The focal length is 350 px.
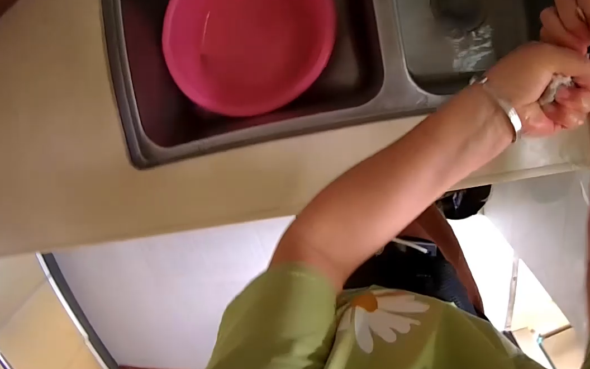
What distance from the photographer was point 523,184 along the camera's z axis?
35.14 inches

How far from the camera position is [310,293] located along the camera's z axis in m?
0.233

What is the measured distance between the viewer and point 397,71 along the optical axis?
1.335 feet

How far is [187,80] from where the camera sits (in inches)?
21.75

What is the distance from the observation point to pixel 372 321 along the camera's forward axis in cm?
24.7

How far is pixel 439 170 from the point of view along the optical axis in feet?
0.778

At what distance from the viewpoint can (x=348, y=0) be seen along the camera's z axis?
1.815 ft

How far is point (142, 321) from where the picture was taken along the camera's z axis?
5.605 feet
